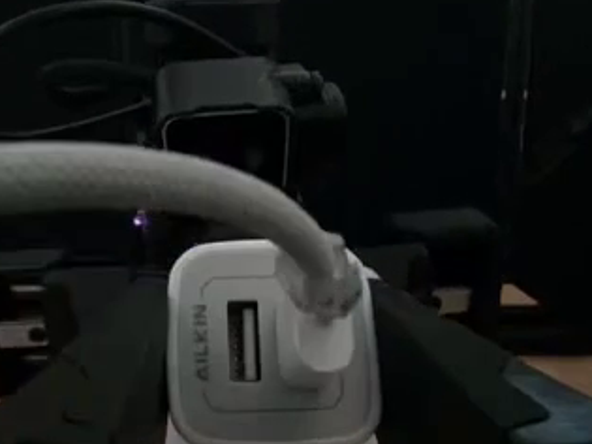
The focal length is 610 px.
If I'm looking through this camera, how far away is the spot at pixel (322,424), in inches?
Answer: Its depth is about 3.6 inches.
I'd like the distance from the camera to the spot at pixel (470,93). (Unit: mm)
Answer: I'd say 1307 millimetres.
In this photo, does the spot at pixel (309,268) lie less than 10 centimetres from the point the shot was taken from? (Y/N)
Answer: Y
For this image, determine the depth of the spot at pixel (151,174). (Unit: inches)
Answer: Looks like 2.3 inches.
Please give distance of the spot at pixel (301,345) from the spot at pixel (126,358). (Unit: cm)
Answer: I get 2.7 centimetres.
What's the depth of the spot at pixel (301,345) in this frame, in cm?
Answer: Estimated at 8.8 centimetres.
